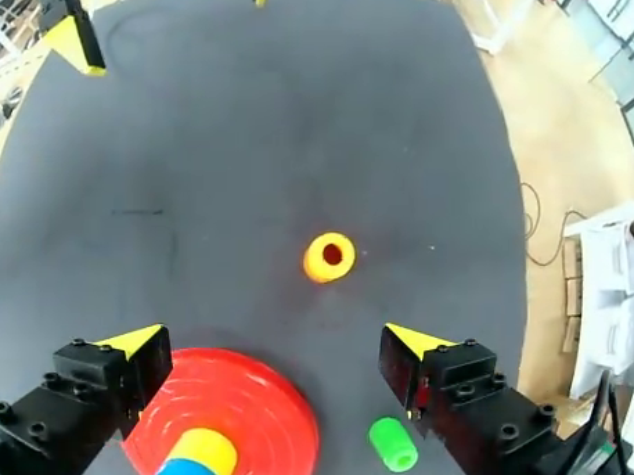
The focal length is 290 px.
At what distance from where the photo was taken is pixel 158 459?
0.162 metres

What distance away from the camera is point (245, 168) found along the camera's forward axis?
0.234m

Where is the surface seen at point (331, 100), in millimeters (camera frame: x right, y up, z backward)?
(16, 126, -249)

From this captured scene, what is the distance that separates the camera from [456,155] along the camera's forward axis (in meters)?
0.248

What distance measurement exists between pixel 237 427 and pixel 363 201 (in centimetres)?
20.1

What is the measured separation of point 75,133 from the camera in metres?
0.231

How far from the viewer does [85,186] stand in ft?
0.728

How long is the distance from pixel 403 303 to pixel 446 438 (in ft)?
0.548

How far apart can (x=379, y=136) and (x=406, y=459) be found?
0.261 meters

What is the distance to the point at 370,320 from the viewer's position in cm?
22.0

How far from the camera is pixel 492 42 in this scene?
1.103 metres

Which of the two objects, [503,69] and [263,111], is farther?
[503,69]

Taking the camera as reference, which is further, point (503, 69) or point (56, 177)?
point (503, 69)

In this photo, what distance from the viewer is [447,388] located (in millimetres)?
68

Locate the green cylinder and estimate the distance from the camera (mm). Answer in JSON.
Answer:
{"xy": [392, 442], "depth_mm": 173}

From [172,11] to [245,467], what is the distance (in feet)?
1.667

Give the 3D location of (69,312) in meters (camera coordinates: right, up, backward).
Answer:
(-0.235, -0.076, -0.201)

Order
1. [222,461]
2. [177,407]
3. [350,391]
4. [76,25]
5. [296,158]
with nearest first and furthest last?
[76,25]
[222,461]
[177,407]
[350,391]
[296,158]
